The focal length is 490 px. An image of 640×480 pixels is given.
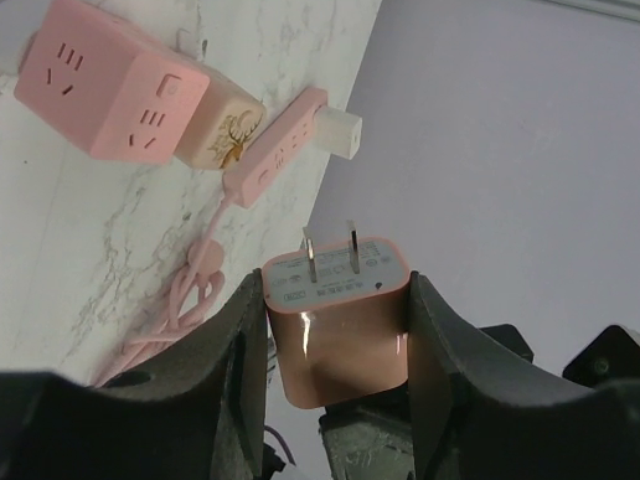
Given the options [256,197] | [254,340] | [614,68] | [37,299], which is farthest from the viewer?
[614,68]

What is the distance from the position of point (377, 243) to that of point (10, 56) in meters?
0.222

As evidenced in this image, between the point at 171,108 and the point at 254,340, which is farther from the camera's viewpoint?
the point at 171,108

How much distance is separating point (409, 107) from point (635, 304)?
0.485 m

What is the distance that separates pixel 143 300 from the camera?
475 mm

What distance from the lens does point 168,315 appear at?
1.597ft

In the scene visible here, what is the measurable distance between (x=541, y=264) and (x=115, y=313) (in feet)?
2.098

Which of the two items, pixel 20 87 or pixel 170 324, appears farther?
pixel 170 324

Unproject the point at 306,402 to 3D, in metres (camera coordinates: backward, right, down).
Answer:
(-0.150, -0.004, 0.049)

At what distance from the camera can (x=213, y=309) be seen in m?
0.619

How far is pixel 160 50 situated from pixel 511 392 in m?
0.252

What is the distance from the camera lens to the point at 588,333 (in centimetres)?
76.1

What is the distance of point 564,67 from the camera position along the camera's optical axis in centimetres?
74.6

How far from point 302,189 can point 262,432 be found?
2.157 feet

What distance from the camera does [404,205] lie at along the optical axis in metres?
0.846

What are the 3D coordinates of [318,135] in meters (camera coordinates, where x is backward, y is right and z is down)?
(-0.628, -0.002, -0.135)

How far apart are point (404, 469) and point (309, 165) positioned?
0.621m

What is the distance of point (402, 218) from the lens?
0.849 meters

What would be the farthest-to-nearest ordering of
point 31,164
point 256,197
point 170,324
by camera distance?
point 256,197 → point 170,324 → point 31,164

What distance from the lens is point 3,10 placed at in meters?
0.251

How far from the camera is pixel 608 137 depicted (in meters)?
0.733

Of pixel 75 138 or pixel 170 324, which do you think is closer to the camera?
pixel 75 138

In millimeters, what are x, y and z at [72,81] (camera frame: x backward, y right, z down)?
(-235, -118, -76)
